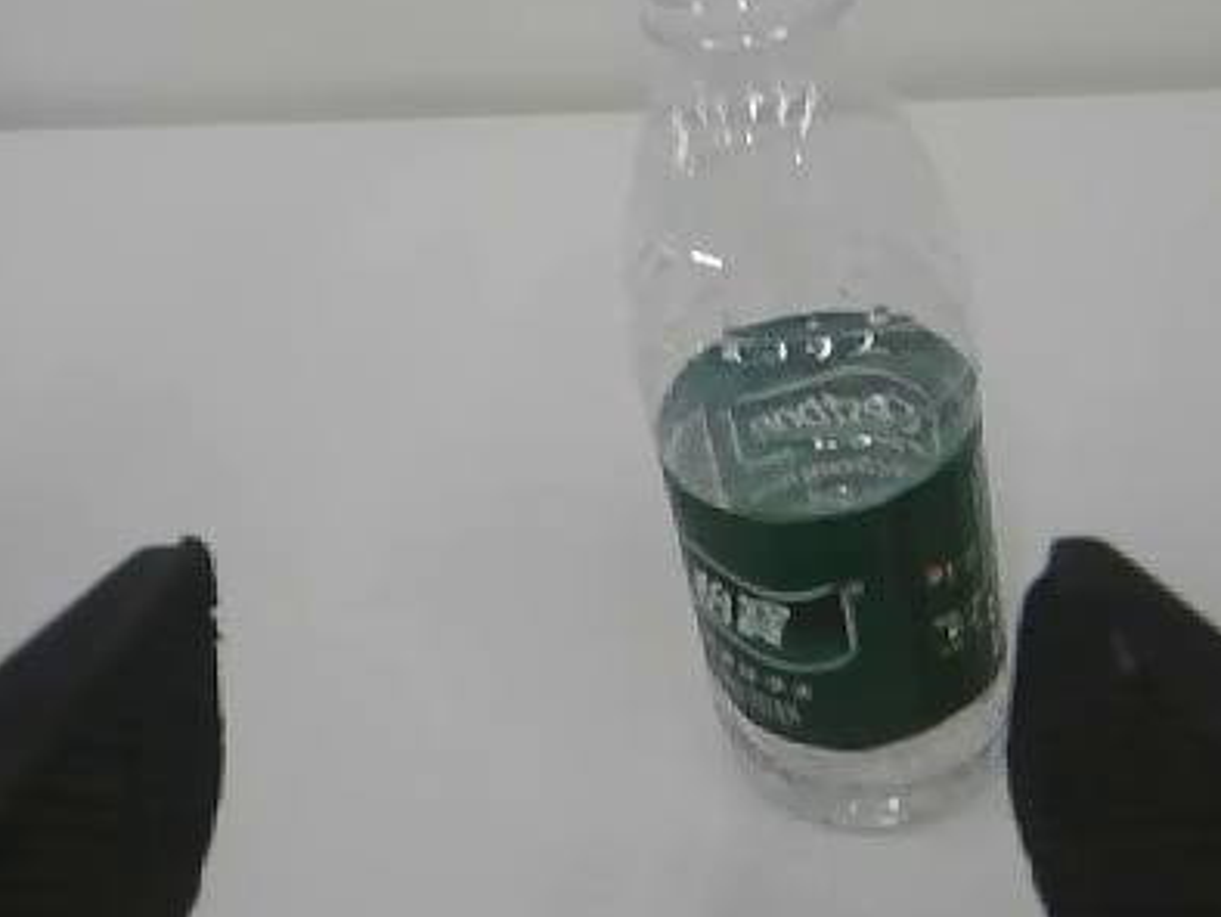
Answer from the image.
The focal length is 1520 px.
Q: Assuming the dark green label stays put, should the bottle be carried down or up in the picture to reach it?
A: Down.
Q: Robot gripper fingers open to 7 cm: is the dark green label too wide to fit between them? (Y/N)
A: N.
